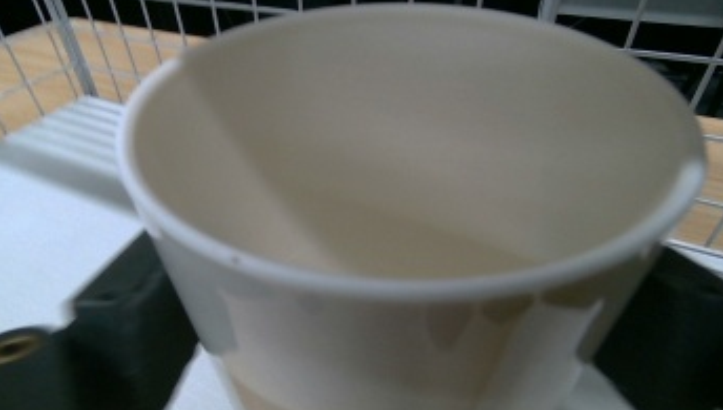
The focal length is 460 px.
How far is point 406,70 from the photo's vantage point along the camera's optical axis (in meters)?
0.09

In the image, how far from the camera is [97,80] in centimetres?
34.5

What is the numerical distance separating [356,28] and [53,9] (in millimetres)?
271

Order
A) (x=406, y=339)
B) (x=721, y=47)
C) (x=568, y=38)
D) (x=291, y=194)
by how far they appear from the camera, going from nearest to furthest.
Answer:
(x=406, y=339), (x=568, y=38), (x=291, y=194), (x=721, y=47)

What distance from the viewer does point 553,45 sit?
0.247 ft

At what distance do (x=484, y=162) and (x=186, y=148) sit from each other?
0.193 ft

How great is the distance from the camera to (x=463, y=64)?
88mm

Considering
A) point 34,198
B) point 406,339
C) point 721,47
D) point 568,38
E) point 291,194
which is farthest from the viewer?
point 34,198

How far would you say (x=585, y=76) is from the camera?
2.91 inches

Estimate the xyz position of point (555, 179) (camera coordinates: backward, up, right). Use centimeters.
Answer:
(-8.5, 0.5, 3.5)

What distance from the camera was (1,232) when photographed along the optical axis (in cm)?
19.4

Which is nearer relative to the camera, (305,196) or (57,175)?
(305,196)

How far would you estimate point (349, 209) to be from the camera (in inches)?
3.82

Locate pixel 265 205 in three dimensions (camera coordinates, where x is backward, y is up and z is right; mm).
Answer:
(-95, 0, -20)

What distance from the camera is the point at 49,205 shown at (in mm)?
207

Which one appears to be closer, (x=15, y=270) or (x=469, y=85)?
(x=469, y=85)

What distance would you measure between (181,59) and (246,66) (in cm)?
1.8

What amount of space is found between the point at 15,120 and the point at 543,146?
34.8 centimetres

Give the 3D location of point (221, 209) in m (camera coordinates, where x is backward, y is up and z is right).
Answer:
(-0.083, -0.001, -0.026)

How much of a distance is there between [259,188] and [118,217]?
139mm

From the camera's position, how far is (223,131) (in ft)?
0.26

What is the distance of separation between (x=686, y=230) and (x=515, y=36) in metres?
0.18

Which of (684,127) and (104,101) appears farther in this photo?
(104,101)
